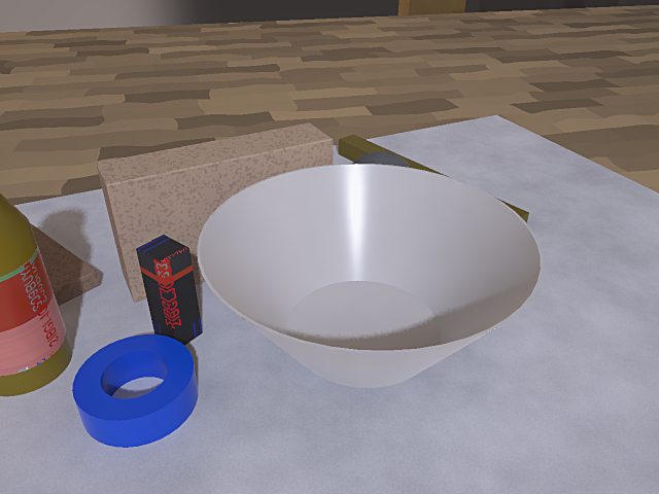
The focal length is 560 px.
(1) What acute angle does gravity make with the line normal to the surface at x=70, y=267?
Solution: 0 degrees
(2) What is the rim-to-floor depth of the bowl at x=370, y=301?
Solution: 6.3 centimetres
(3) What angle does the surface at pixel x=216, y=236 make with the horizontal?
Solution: 57 degrees
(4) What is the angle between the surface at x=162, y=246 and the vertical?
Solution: 90 degrees
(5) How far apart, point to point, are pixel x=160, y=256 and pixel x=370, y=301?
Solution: 13.0 centimetres
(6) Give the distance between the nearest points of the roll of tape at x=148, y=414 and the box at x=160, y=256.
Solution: 0.9 centimetres
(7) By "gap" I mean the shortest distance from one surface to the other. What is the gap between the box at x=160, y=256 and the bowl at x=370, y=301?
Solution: 1.0 centimetres
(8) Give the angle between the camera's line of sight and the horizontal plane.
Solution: 33 degrees
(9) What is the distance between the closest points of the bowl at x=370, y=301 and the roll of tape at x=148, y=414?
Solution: 3.6 centimetres
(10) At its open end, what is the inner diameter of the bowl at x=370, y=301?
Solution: 17.2 centimetres
